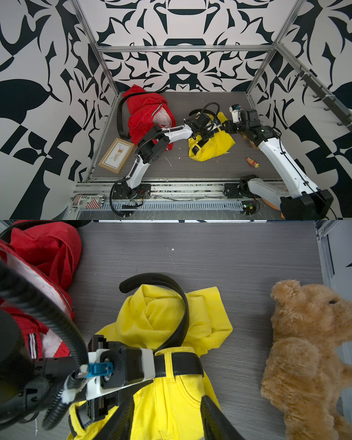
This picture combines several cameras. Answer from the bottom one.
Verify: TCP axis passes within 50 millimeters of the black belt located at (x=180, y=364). yes
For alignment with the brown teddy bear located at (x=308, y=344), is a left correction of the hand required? no
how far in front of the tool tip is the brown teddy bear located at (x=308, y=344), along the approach Looks like 10.2 centimeters.
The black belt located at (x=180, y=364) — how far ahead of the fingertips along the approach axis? Around 8.1 centimeters to go.
